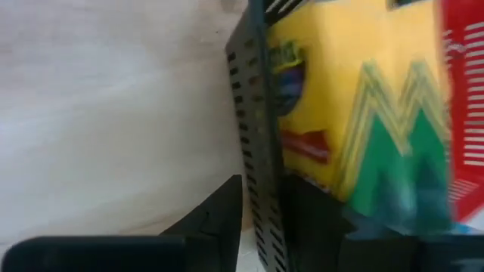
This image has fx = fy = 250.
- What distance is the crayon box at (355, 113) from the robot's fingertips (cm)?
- 4.9 cm.
